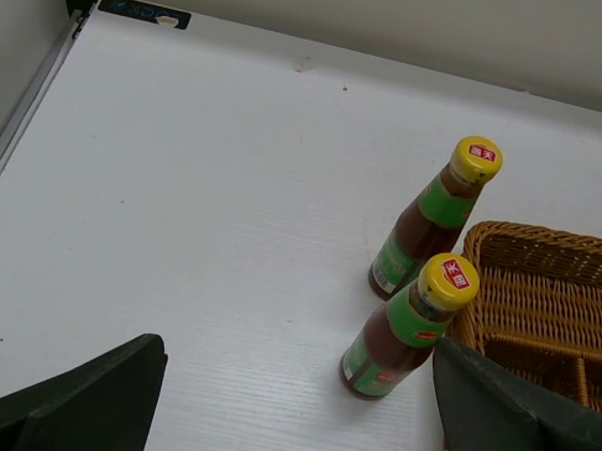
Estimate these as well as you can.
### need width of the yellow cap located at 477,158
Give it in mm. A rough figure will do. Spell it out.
thirty-one millimetres

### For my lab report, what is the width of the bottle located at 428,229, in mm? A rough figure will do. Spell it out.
forty-four millimetres

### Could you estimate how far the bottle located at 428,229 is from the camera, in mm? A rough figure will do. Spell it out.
three hundred eighty millimetres

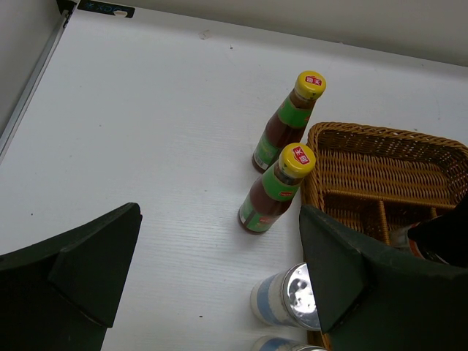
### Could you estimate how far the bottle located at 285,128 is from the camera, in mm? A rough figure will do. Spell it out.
three hundred sixty-nine millimetres

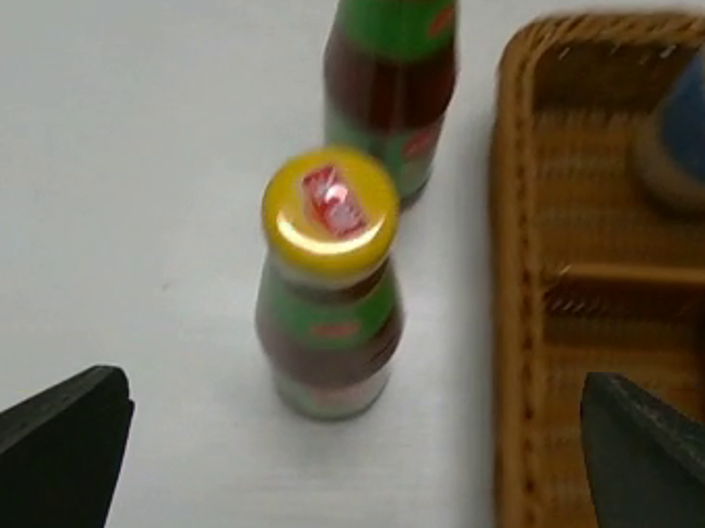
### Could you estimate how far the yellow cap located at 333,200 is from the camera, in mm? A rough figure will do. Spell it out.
one hundred ninety-six millimetres

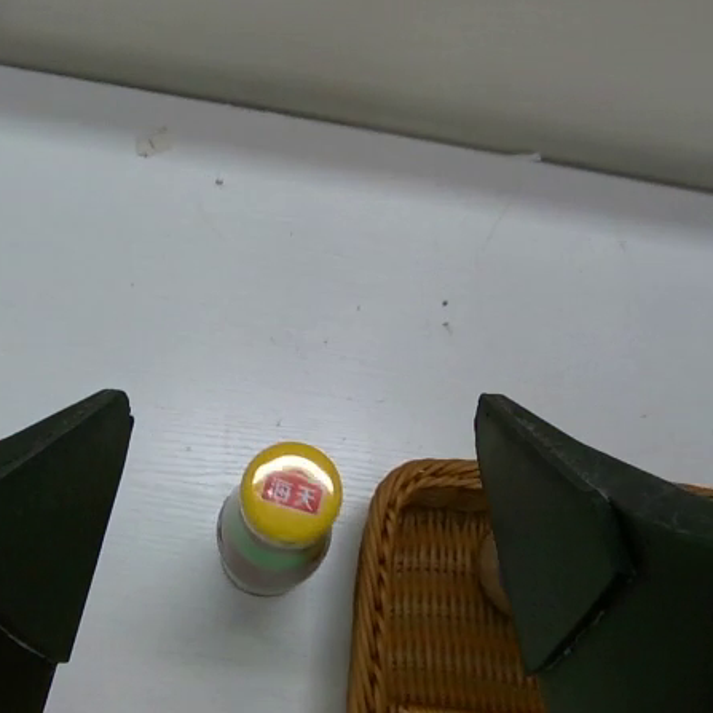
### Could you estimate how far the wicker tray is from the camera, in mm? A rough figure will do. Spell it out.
three hundred fifty-four millimetres

